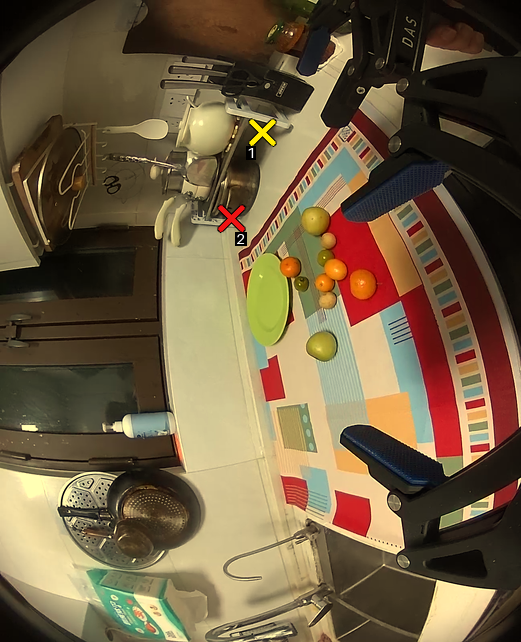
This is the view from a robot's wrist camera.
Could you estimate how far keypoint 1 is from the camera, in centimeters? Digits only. 61.8
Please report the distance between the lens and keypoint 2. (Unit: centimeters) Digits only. 76.9
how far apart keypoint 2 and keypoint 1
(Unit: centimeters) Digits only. 32.1
